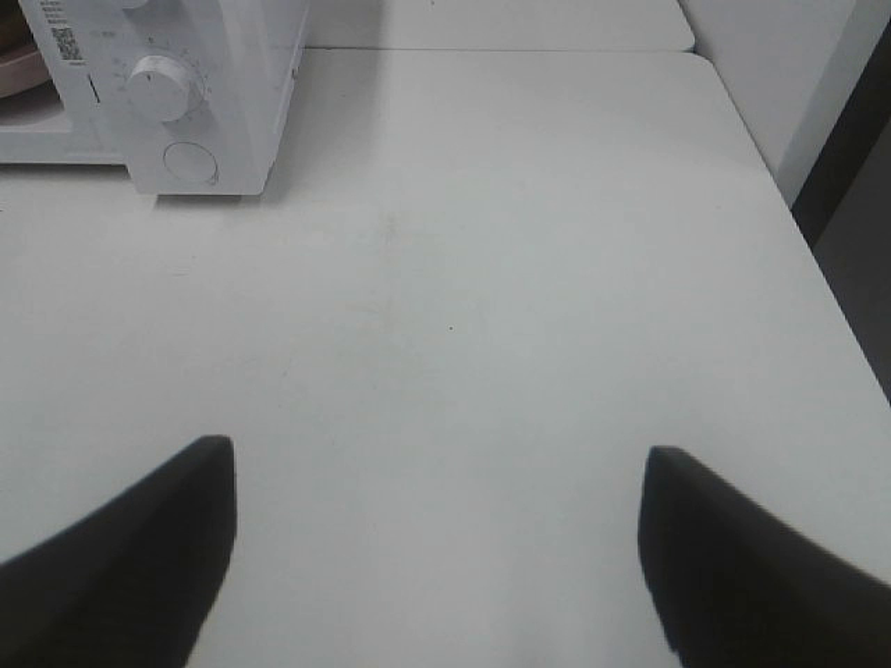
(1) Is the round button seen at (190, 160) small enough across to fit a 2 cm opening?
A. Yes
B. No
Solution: B
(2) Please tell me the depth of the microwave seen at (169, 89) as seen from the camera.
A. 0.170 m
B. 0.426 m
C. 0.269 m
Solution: B
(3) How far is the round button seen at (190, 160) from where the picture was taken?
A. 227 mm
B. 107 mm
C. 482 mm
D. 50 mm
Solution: C
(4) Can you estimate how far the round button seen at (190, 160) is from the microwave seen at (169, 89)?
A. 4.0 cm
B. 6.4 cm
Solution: B
